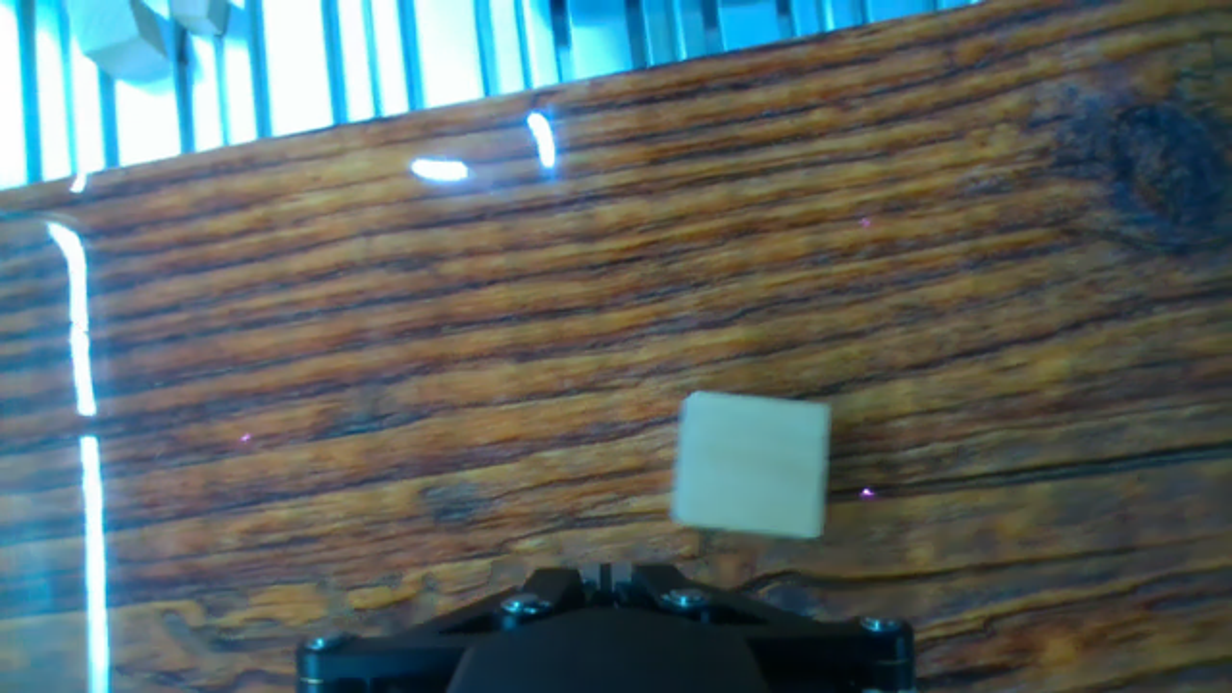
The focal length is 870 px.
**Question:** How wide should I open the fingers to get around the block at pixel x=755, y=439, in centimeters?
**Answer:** 6.5 centimeters or so.

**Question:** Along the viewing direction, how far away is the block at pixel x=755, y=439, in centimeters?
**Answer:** I'd say 38.4 centimeters.

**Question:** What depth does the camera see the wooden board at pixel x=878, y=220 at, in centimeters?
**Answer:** Roughly 45.3 centimeters.

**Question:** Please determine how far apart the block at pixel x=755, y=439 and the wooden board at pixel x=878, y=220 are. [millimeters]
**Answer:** Close to 147 millimeters.

